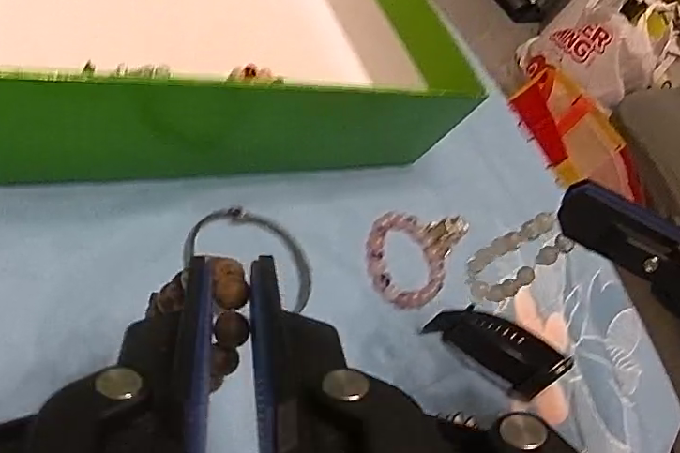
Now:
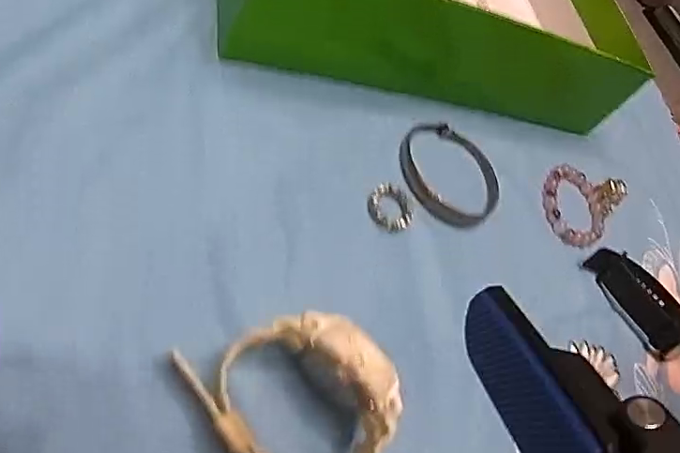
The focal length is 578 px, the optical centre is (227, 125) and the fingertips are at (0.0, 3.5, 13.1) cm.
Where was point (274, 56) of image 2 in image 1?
[18, 172]
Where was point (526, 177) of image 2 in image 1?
[344, 243]
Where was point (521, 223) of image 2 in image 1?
[343, 303]
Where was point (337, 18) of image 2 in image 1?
[84, 116]
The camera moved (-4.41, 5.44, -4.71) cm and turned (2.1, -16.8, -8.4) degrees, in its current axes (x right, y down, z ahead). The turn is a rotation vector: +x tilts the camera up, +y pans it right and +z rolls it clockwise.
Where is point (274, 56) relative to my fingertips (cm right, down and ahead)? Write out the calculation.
Match in image 1: (18, 172)
Lens distortion: small
With the camera's turn undone = (18, 172) rotated by (-2.1, 16.8, 8.4) degrees = (189, 173)
Shift in y = 173 − 56 = 117 px
Pixels from centre = 173 − 125 = 48 px
Depth = (focal length × move down − pixels from centre × move ahead) ÷ shift = (578 × 5.44 − 48 × (-4.71)) ÷ 117 = (3144.32 − (-226.08)) ÷ 117 = 3370.4 ÷ 117 = 28.8 cm
Right of the camera = (x − centre x) × depth ÷ focal length = (274 − 227) × 28.8 ÷ 578 = 2.3 cm
Down from the camera = (y − centre y) × depth ÷ focal length = (56 − 125) × 28.8 ÷ 578 = -3.4 cm
Offset = (right, down, depth) − fingertips = (2.3, -3.4, 28.8) − (0.0, 3.5, 13.1) = (2.3, -6.9, 15.7) cm
If I closed now, would that point be between the fingertips? no
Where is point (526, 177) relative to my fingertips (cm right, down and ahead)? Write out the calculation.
Match in image 1: (344, 243)
Lens distortion: noticeable, but triangulation still works here
With the camera's turn undone = (344, 243) rotated by (-2.1, 16.8, 8.4) degrees = (515, 310)
Shift in y = 310 − 177 = 133 px
Pixels from centre = 310 − 125 = 185 px
Depth = (focal length × move down − pixels from centre × move ahead) ÷ shift = (578 × 5.44 − 185 × (-4.71)) ÷ 133 = (3144.32 − (-871.35)) ÷ 133 = 4015.67 ÷ 133 = 30.2 cm
Right of the camera ≈ 17.3 cm
Down from the camera ≈ 3.0 cm
Offset = (right, down, depth) − fingertips = (17.3, 3.0, 30.2) − (0.0, 3.5, 13.1) = (17.3, -0.5, 17.1) cm
If I closed now, would that point be between the fingertips? no
